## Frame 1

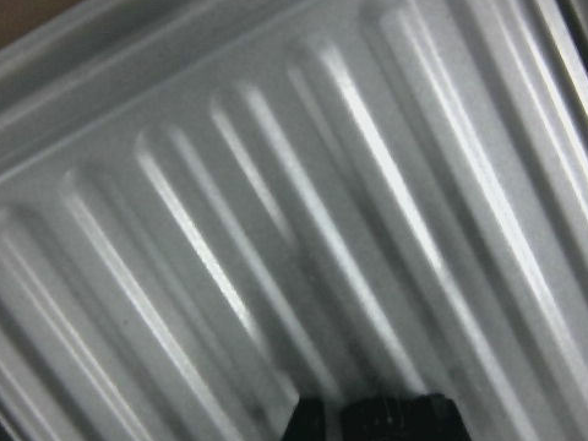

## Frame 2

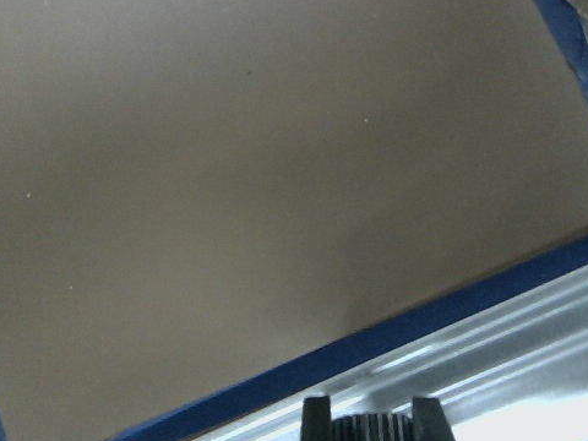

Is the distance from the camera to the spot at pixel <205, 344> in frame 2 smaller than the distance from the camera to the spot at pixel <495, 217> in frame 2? No
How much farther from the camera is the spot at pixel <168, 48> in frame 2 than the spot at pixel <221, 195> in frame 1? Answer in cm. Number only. 6.8
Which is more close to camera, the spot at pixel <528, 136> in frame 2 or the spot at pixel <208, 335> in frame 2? spot at pixel <528, 136> in frame 2
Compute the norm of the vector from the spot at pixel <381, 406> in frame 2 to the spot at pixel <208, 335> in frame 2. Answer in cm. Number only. 6.2
